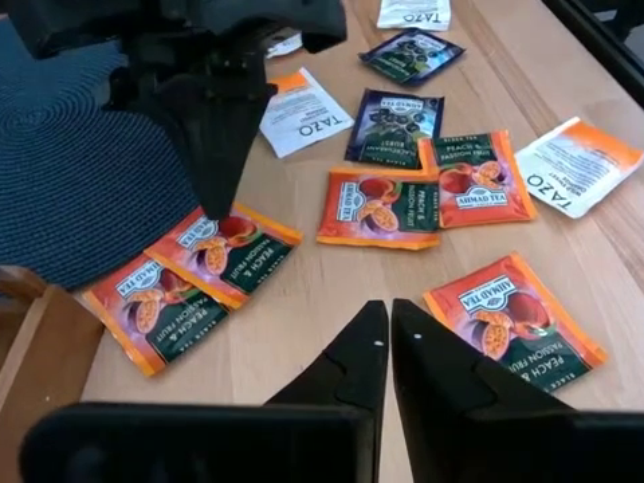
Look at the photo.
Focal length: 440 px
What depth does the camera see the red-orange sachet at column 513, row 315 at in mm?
~230 mm
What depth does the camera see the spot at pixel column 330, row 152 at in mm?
~322 mm
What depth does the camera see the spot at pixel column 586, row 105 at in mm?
~327 mm
